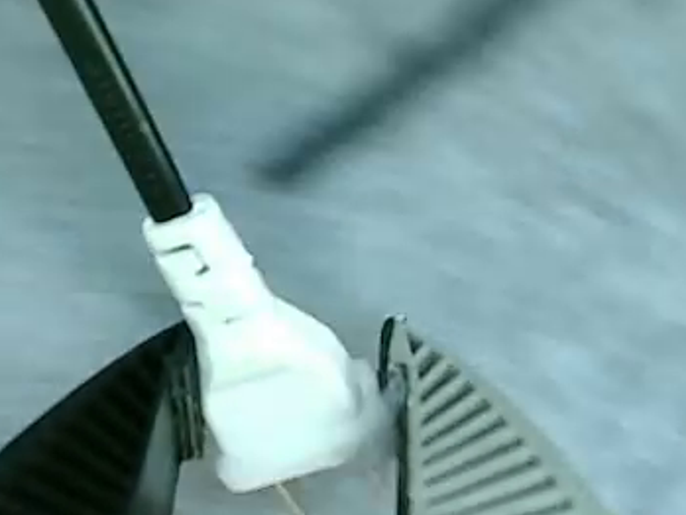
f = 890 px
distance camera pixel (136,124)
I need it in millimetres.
About 97mm.
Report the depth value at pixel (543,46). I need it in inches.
About 4.6in.
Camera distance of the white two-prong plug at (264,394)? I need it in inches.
About 4.5in.
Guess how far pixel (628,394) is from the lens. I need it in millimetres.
About 141mm.
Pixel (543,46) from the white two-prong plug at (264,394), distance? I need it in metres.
About 0.058m.
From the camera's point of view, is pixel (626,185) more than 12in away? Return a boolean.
False
